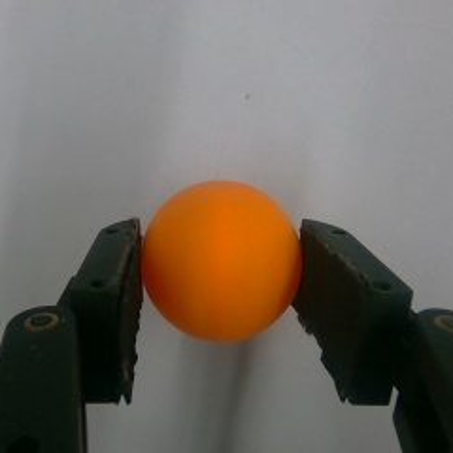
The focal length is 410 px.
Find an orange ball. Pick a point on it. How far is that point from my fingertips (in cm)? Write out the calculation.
Where the fingertips would meet: at (219, 253), depth ≈ 11.4 cm
Orange ball: at (221, 251), depth ≈ 8.4 cm
Ahead = object depth − fingertip depth = 8.4 − 11.4 = -3.0 cm
Right of the fingertips ≈ -0.2 cm
Down from the fingertips ≈ -0.2 cm
Straight-line distance = √(ahead² + right² + down²) = √((-3.0)² + (-0.2)² + (-0.2)²) = 3.0 cm
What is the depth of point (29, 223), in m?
0.163
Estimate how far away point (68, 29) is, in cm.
16.2
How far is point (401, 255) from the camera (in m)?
0.140
